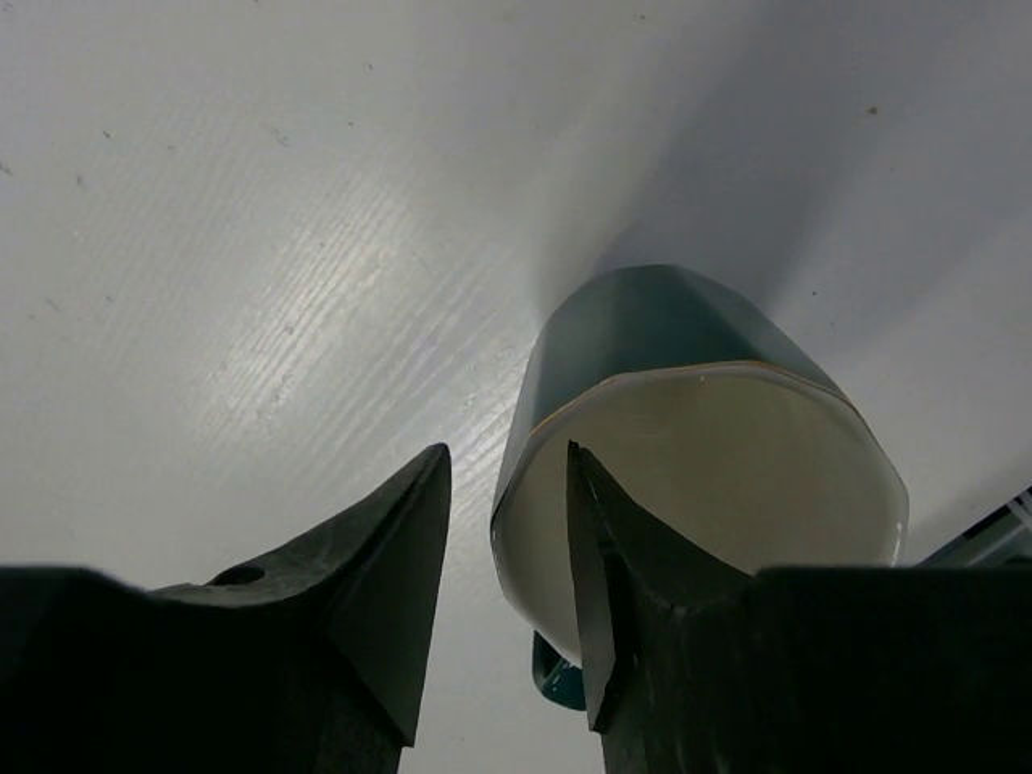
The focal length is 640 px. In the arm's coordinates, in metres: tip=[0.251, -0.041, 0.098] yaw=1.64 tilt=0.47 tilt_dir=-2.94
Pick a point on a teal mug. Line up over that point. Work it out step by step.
Teal mug: pixel (678, 345)
Where the gripper would land: (505, 462)
Gap right in the image ~ 0.035 m
Gap up in the image ~ 0.034 m
Image right, in the arm's axes = (cos(yaw), sin(yaw)) = (cos(1.64), sin(1.64)) = (-0.069, 0.998)
Image up, in the arm's axes = (-sin(yaw), cos(yaw)) = (-0.998, -0.069)
Move = gap right * image right + gap up * image up = 0.035 * (-0.069, 0.998) + 0.034 * (-0.998, -0.069) = (-0.036, 0.033) m
New position = tip + move = (0.251, -0.041) + (-0.036, 0.033) = (0.215, -0.008) m
Distance to move = sqrt((-0.036)**2 + 0.033**2) = 0.049 m
Lined up to begin with (within 0.02 m)? 0.049 >= 0.02, so no
